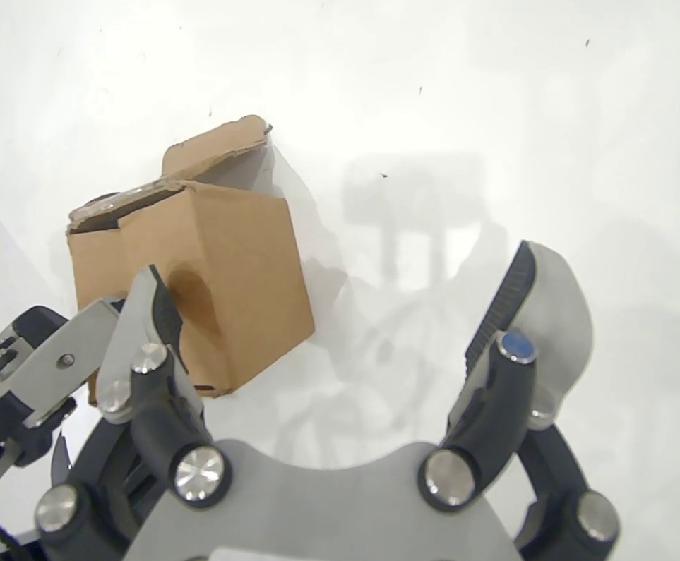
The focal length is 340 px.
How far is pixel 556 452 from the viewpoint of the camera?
0.083 m

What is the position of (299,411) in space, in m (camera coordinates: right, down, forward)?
(-0.022, 0.077, 0.205)

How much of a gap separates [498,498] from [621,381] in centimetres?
8.1

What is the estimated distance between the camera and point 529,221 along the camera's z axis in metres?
0.163

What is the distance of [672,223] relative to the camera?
14.8 cm

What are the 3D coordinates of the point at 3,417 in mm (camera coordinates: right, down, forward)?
(-133, 56, 124)

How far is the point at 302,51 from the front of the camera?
7.11 inches

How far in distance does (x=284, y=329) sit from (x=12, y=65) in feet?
1.134

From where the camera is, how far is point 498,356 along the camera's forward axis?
81mm

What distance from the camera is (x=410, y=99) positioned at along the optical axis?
16.9cm

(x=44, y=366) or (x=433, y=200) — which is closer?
(x=44, y=366)

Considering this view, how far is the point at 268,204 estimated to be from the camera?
0.566 feet

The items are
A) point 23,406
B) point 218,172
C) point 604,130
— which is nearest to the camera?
point 23,406

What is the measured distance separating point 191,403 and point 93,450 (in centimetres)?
2.3

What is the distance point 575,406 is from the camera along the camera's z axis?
167mm

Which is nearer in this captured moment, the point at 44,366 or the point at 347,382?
the point at 44,366

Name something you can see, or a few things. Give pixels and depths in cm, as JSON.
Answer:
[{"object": "carton", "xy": [195, 257], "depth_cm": 12.6}]

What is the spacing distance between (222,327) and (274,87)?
0.144 metres
